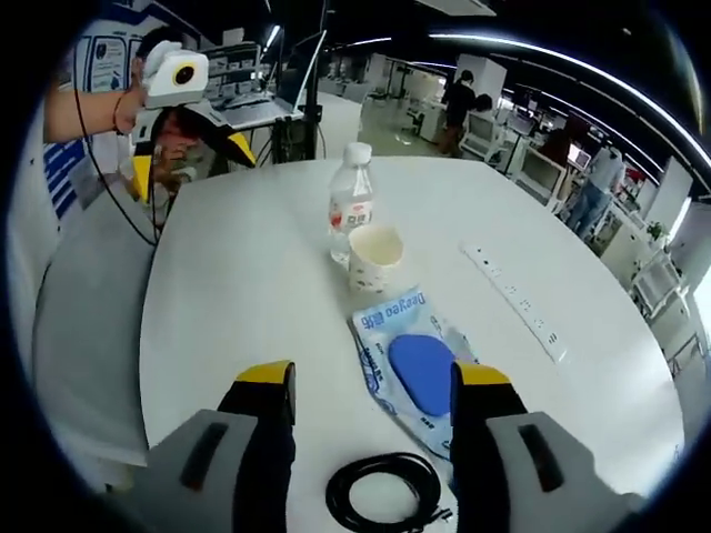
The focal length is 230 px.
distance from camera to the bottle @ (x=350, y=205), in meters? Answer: approx. 0.284 meters
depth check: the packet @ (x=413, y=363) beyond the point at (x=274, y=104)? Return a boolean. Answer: false
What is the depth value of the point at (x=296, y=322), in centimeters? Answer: approx. 27.7 centimeters
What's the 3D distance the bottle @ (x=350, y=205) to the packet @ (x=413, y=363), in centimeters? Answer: approx. 20.3 centimeters
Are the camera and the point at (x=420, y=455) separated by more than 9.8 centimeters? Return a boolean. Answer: true
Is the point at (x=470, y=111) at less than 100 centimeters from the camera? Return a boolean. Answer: false
